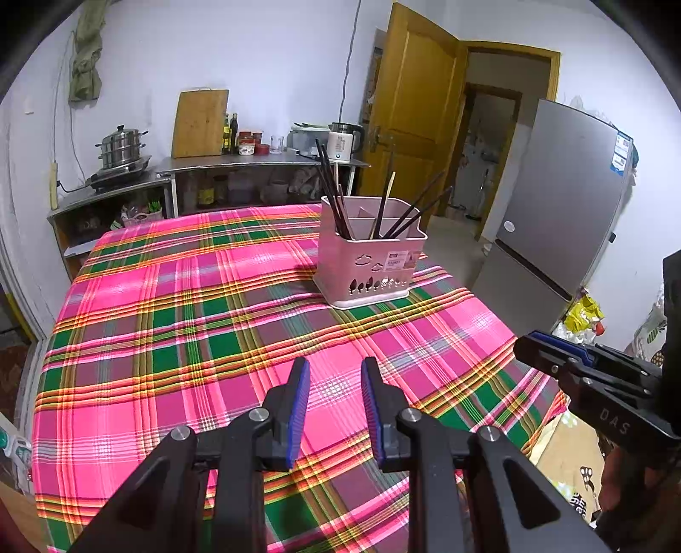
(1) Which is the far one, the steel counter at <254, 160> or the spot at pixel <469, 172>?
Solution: The spot at pixel <469, 172> is the farther one.
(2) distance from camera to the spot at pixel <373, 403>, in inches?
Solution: Maybe 3.3 in.
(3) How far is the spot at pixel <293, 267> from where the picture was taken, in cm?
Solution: Somewhere near 44.8 cm.
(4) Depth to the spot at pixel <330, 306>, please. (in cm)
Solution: Roughly 38.6 cm.
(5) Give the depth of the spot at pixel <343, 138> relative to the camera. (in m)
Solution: Estimated at 1.260 m.
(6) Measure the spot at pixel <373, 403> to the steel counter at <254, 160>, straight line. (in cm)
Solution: 140.7 cm or so.
